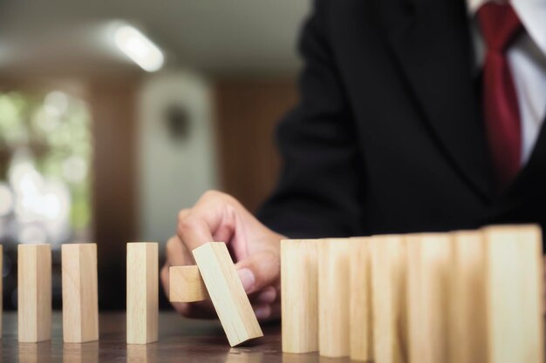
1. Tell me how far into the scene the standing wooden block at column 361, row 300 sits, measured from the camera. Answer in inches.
23.5 in
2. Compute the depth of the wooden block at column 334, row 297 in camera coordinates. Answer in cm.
61.2 cm
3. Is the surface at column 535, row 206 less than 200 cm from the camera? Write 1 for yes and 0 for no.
1
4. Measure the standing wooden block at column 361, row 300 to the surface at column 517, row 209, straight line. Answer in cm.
34.4 cm
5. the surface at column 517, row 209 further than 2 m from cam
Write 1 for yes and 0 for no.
0
